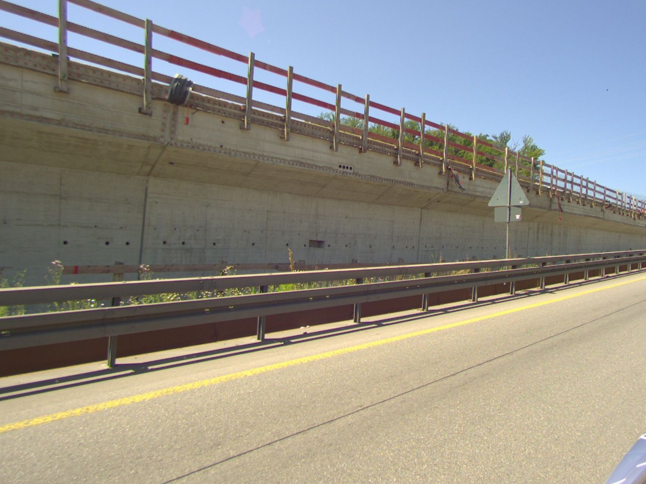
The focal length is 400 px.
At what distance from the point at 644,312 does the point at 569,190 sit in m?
16.6

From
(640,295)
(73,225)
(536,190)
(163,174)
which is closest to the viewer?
(73,225)

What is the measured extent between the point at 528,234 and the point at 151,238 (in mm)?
19548

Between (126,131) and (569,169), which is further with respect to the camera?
(569,169)

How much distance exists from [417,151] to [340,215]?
11.1 ft

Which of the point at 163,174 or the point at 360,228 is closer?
the point at 163,174

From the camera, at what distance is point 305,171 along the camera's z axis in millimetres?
10709

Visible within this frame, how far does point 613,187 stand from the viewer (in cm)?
2791

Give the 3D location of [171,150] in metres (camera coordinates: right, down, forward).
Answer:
(-3.17, -1.85, 8.49)

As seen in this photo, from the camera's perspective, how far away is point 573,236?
26.4 meters

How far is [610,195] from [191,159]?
29.1 metres

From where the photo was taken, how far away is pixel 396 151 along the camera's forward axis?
41.9 ft

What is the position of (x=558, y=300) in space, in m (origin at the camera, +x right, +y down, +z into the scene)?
(5.72, 1.35, 9.75)

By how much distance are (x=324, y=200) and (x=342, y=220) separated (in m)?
0.96

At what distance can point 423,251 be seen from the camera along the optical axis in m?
15.6

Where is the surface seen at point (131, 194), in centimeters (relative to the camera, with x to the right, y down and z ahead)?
(-417, -101, 888)

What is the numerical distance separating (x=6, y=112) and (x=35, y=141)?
0.64 m

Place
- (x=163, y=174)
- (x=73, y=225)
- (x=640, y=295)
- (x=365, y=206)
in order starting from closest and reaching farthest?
(x=73, y=225) < (x=163, y=174) < (x=640, y=295) < (x=365, y=206)

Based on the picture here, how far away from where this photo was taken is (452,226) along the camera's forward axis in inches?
664

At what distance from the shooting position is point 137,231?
9007 mm

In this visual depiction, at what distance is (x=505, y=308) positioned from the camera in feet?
28.1

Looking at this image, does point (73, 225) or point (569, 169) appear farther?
point (569, 169)

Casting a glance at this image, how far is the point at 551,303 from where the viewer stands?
922cm
